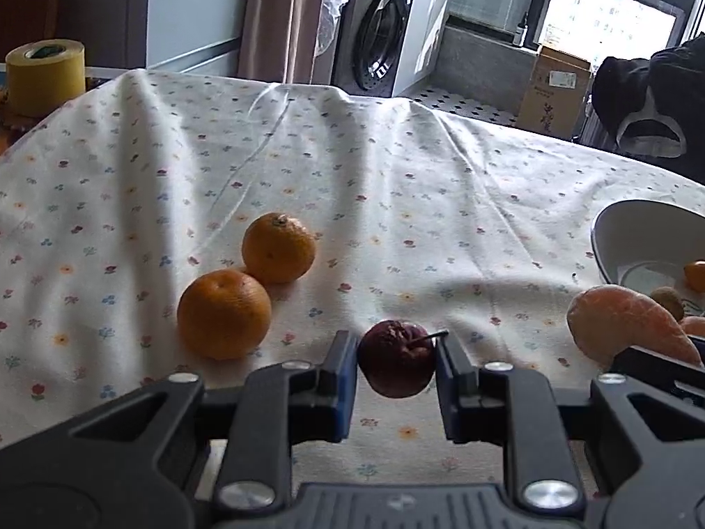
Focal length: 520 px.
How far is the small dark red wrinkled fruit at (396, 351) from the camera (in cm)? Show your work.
Real span ≈ 2.3 cm
Edges: (396, 320), (396, 398)
Apparent span = 398 - 320 = 78 px
Distance = focal length × real span / apparent span = 520 × 2.3 / 78 = 15.3 cm
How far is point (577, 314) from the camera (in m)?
0.197
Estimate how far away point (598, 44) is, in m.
2.602
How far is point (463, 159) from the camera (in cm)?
44.8
